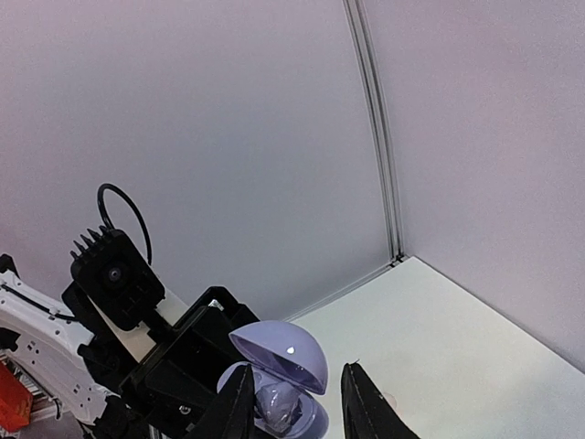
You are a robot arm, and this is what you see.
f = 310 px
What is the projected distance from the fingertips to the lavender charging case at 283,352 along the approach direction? It's 0.007m.
